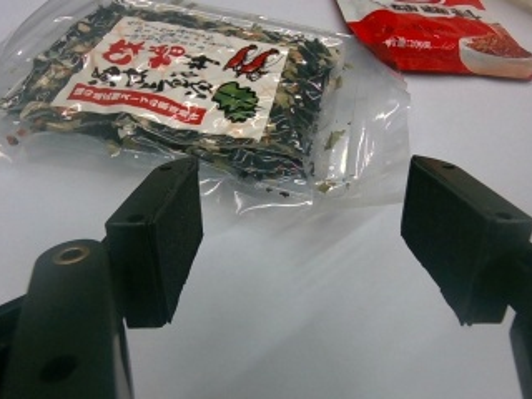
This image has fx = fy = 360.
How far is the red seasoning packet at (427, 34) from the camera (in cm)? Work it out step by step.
Physical size ≈ 12.8 cm
Opposite edges: (351, 29), (513, 41)
Size in the image = √((513 - 351)² + (41 - 29)²) = 162 px
Depth = focal length × physical size / size in the image = 360 × 12.8 / 162 = 28.4 cm
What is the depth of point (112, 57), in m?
0.223
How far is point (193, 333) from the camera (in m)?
0.146
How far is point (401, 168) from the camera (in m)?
0.204
